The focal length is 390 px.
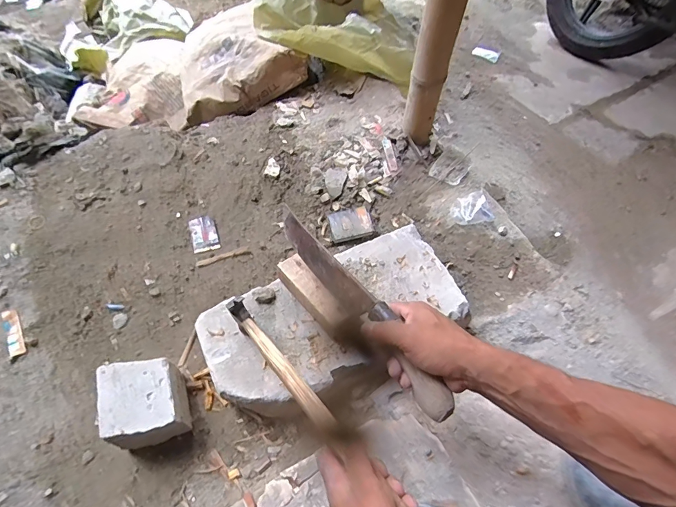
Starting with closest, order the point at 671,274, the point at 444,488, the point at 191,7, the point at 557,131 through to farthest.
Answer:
the point at 444,488 < the point at 671,274 < the point at 557,131 < the point at 191,7

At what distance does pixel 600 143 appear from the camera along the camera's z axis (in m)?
1.288

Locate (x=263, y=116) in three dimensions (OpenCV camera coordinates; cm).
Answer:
(-20.0, -36.8, 104.3)

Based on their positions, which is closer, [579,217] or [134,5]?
[579,217]

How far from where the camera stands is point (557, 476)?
548 millimetres

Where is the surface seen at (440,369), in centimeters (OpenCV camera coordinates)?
(10.7, 12.2, 40.8)

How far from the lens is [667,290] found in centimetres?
92.3

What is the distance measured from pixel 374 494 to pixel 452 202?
67.9 centimetres

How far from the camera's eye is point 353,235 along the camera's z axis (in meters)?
0.813

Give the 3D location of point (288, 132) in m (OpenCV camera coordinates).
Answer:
(-0.124, -0.304, 0.978)

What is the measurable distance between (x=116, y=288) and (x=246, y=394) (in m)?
0.360

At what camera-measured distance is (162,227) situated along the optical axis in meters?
0.798

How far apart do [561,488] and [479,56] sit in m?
1.641

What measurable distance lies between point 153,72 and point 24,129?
0.411 meters

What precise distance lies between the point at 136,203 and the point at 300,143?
393mm

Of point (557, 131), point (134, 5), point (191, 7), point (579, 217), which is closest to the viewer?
point (579, 217)

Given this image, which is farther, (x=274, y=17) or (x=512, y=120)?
(x=512, y=120)

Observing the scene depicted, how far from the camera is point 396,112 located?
1072mm

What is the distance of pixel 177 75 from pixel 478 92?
1.089 meters

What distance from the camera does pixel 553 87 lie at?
1493 millimetres

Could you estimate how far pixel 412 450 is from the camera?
0.558 m

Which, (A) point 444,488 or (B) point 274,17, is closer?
(A) point 444,488

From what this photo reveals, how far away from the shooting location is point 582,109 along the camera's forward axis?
139.9 centimetres
